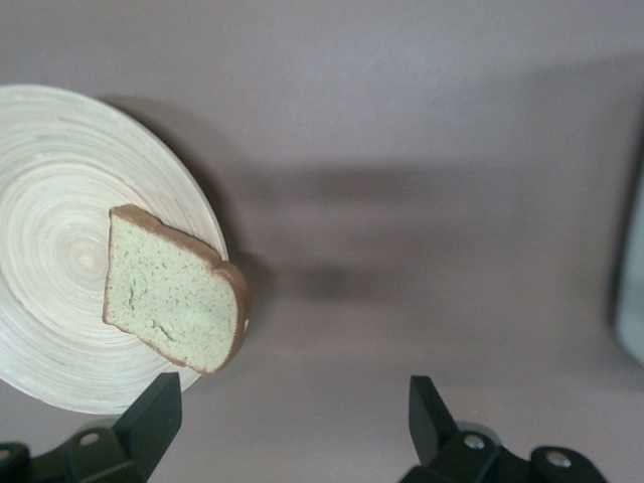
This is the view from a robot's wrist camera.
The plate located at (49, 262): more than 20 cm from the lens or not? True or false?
true
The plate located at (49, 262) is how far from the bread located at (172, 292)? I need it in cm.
~15.0 cm
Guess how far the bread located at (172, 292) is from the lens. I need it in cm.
~32.8 cm
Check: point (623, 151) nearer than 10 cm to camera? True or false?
false
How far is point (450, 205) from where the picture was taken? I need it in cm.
~32.3 cm
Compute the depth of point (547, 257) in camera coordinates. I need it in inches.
~12.8 in
